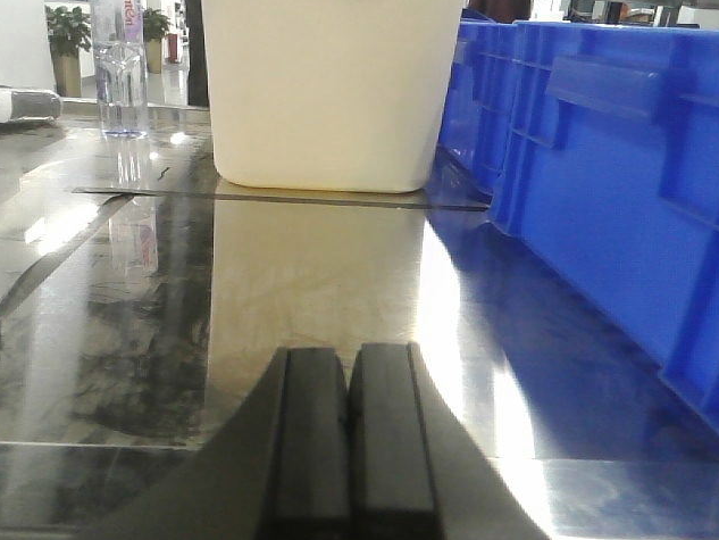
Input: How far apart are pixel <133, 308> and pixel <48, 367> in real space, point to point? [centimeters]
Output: I'd say 6.4 cm.
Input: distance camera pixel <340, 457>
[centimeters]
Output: The camera is 8.1 cm from pixel <340, 457>.
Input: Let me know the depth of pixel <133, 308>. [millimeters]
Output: It's about 318 mm away.
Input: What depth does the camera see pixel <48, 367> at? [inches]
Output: 10.3 in.
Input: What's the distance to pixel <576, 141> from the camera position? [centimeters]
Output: The depth is 36.3 cm.
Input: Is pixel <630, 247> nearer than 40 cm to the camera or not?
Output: yes
